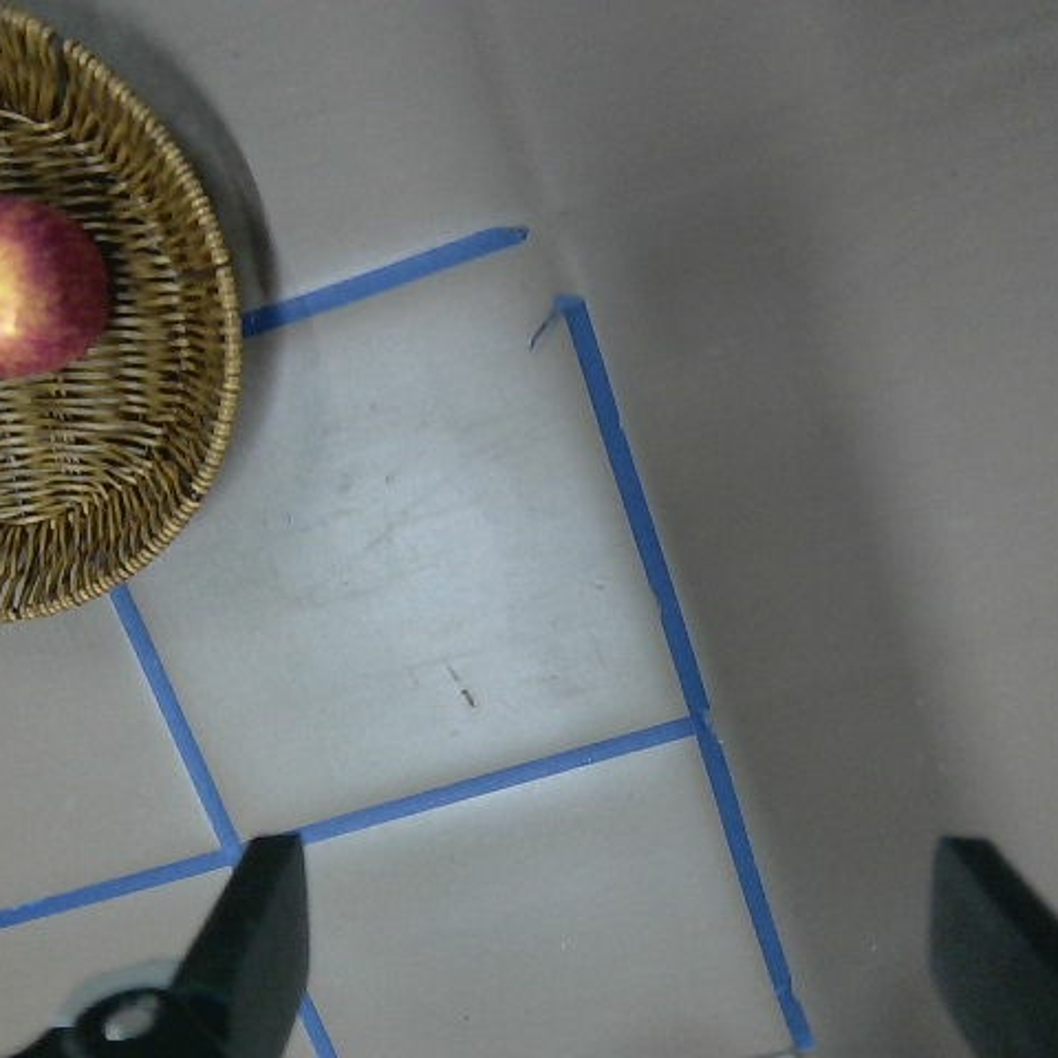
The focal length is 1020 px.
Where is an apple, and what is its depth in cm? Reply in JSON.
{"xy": [5, 274], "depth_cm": 36.6}
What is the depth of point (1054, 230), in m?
0.413
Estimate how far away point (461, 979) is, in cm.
51.3
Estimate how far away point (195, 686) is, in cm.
47.6
